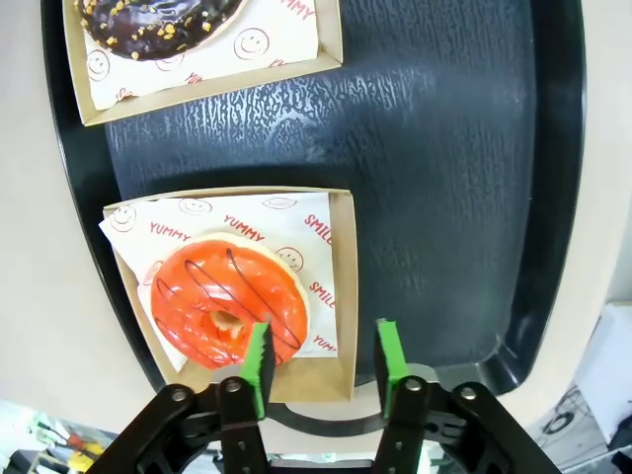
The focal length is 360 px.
What distance separates point [75, 157] from the camera?
Options: 6.7 inches | 3.2 inches
6.7 inches
Can you see whether point [338, 378] or point [311, 98] is farther from the camera?
Options: point [338, 378] | point [311, 98]
point [338, 378]
Say the depth of point [460, 309].
Options: 9.0 inches | 3.7 inches | 5.8 inches
9.0 inches
Work out which of point [165, 262] and point [121, 362] is closer to the camera.
Options: point [165, 262] | point [121, 362]
point [165, 262]
